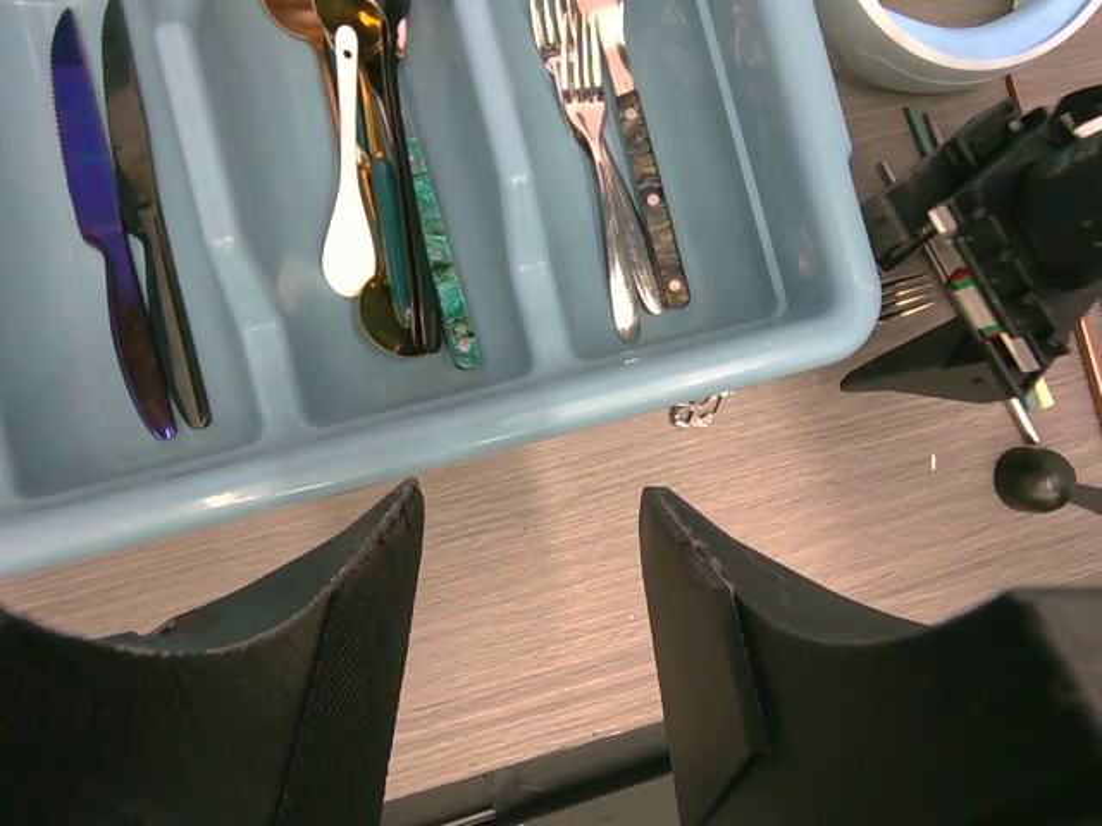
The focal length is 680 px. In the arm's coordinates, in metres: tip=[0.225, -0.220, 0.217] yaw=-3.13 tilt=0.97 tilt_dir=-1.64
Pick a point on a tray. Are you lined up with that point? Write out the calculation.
Tray: pixel (517, 413)
Going straight down, the gripper lands at: (493, 485)
Offset right in the image: about 0.005 m
Offset up in the image: about 0.029 m
Image right, in the arm's axes = (cos(yaw), sin(yaw)) = (cos(-3.13), sin(-3.13)) = (-1.000, -0.012)
Image up, in the arm's axes = (-sin(yaw), cos(yaw)) = (0.012, -1.000)
Move = offset right * image right + offset up * image up = 0.005 * (-1.000, -0.012) + 0.029 * (0.012, -1.000) = (-0.005, -0.029) m
Target = tip + move = (0.225, -0.220) + (-0.005, -0.029) = (0.220, -0.249) m
Length of the move = sqrt((-0.005)^2 + (-0.029)^2) = 0.029 m
Lined up (within 0.02 m)? 0.029 >= 0.02, so no
